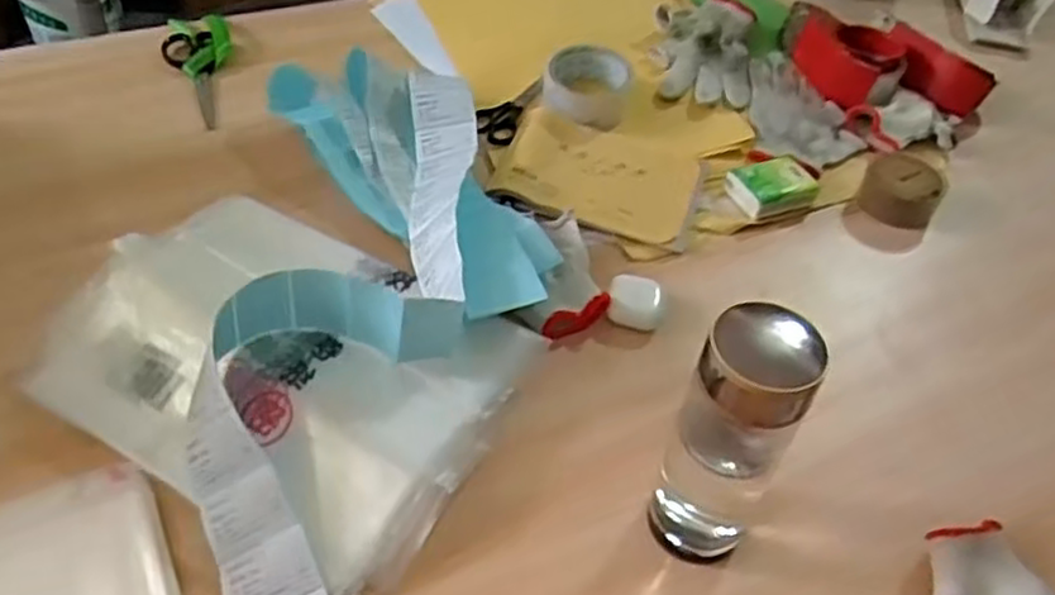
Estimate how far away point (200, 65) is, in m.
0.870
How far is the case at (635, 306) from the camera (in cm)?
71.2
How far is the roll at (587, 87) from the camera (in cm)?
88.2
